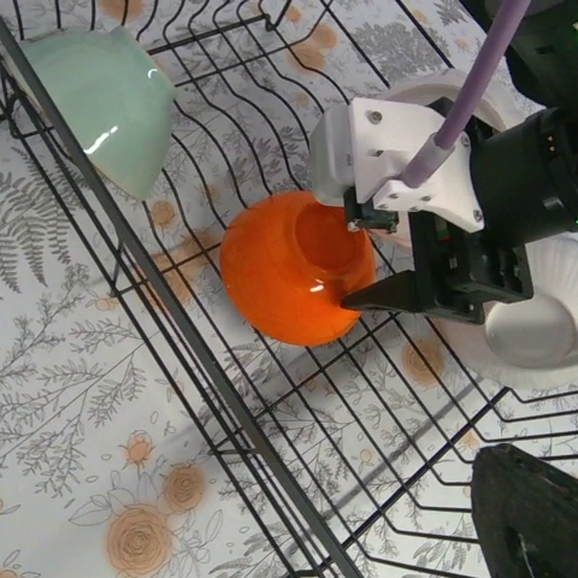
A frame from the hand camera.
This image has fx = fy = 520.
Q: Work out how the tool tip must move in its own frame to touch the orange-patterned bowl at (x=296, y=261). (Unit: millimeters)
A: The TCP reaches the orange-patterned bowl at (x=296, y=261) after a tool-frame translation of 43 millimeters right, 45 millimeters down and 215 millimeters forward.
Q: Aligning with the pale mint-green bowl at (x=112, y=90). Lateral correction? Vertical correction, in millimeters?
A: 63 millimeters left and 48 millimeters up to line up with the pale mint-green bowl at (x=112, y=90).
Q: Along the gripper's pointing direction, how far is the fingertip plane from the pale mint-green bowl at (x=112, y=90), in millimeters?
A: Approx. 241 millimeters.
